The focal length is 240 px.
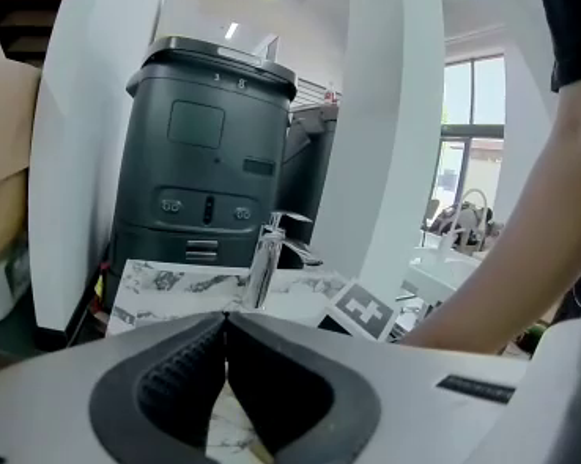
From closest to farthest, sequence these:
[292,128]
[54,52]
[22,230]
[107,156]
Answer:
[54,52]
[22,230]
[107,156]
[292,128]

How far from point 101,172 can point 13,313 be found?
27.41 inches

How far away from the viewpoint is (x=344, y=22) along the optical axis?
4.014m

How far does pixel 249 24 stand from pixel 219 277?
5.206 metres

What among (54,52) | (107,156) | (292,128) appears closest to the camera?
(54,52)

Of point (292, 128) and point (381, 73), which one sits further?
point (292, 128)

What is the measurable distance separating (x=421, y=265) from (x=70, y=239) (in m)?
1.195

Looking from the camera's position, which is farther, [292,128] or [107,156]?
[292,128]

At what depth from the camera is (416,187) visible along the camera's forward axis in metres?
0.637

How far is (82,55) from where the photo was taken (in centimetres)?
33.6

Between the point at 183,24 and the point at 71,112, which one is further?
the point at 183,24

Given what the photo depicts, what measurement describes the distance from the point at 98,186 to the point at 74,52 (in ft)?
1.786

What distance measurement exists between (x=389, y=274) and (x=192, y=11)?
200.1 centimetres

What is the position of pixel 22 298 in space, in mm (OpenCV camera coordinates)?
(-1081, 341, 600)

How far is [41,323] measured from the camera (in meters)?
0.469

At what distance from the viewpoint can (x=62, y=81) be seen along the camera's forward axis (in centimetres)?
32.0

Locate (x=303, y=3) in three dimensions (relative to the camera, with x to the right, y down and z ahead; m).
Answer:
(0.573, -4.603, 3.699)

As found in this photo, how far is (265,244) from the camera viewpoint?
382 millimetres

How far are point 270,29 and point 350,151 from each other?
16.028 feet

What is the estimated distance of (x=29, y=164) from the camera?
13.44 inches

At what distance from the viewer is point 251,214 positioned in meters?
0.778

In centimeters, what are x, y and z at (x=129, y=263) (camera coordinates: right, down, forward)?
(-26.2, 6.1, 33.9)

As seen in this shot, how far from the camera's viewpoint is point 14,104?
235mm
